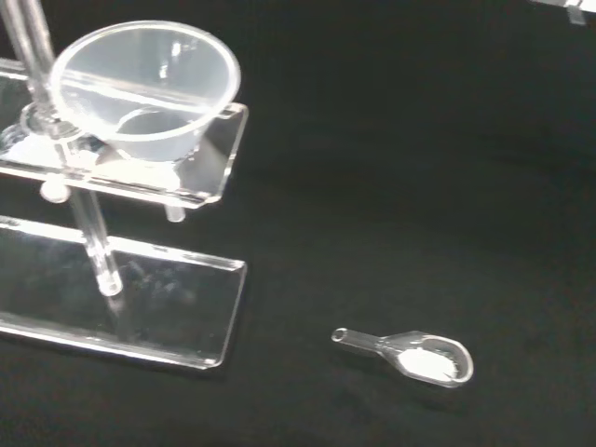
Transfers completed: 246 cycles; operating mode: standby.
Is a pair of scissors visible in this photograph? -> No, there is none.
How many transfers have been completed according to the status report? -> A total of 246 transfer cycles have been completed.
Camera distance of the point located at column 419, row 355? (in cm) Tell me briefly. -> Around 43.9 cm.
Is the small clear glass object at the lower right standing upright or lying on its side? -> Lying on its side.
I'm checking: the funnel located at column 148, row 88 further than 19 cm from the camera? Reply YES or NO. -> YES
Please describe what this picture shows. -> The picture shows a translucent funnel held in a clear stand on the left and a small clear glass object with a narrow neck lying on a dark surface to the right.
